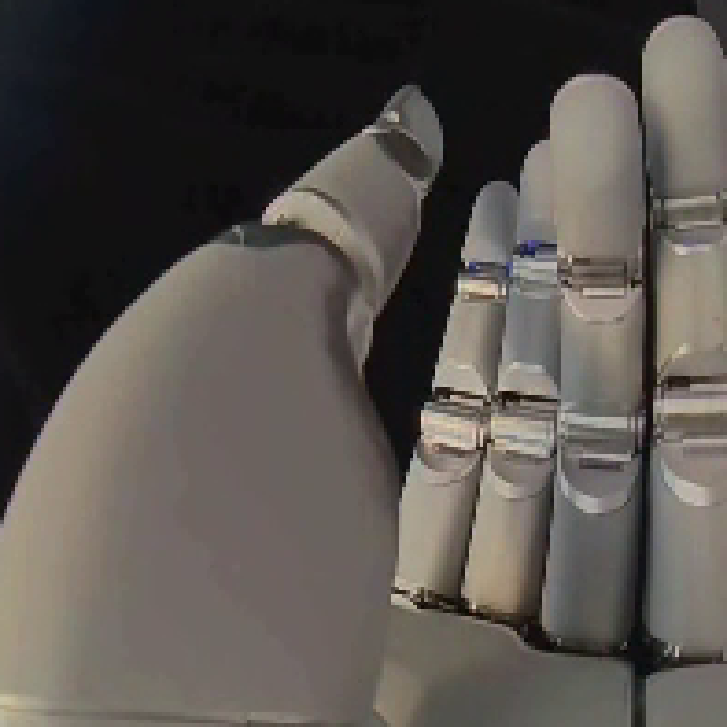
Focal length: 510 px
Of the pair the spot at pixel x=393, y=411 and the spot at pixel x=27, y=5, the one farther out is the spot at pixel x=27, y=5.
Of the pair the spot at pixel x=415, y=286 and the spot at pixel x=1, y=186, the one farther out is the spot at pixel x=1, y=186.
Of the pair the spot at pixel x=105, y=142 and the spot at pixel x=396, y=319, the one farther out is the spot at pixel x=105, y=142.
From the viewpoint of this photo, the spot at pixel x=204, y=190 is 28 in away.
